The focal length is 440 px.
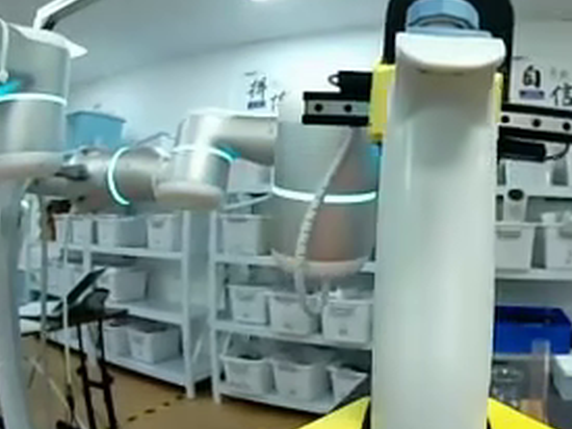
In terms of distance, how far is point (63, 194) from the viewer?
965 millimetres

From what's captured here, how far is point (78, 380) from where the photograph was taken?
288.7 centimetres

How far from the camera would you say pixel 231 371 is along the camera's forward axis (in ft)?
8.581

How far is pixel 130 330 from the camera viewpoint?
3.214 m

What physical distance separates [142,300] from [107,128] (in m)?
1.482

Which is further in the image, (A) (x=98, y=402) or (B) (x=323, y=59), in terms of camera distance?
(B) (x=323, y=59)

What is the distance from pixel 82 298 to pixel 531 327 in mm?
2053

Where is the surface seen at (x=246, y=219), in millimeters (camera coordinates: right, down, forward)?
(-242, 29, 2667)

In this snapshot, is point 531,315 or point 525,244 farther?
point 531,315

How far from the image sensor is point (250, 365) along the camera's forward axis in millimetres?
2531

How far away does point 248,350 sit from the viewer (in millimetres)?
2966

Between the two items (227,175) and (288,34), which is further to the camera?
(288,34)

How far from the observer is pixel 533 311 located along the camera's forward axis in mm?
2216

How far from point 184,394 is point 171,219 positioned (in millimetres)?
1174

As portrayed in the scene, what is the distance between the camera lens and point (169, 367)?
3.047 m

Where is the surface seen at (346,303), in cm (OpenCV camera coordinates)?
(30.0, 44.9, 220.0)

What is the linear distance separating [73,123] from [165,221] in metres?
1.453

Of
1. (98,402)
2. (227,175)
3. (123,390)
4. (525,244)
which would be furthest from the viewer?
(123,390)

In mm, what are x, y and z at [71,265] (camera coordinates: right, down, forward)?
(-2001, 406, 3663)

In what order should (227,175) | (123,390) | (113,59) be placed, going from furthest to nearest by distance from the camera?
(113,59) > (123,390) > (227,175)

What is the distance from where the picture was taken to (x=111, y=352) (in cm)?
328.1

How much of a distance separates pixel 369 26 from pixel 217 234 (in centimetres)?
179.4

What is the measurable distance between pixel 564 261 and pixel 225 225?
1.952 meters
